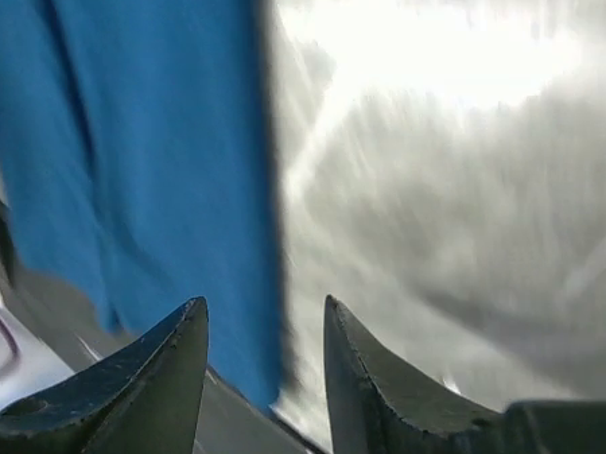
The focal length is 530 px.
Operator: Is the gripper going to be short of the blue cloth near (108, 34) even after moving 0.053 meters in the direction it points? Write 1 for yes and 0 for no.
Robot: 1
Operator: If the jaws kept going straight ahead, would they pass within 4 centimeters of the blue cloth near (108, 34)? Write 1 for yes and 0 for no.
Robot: 0
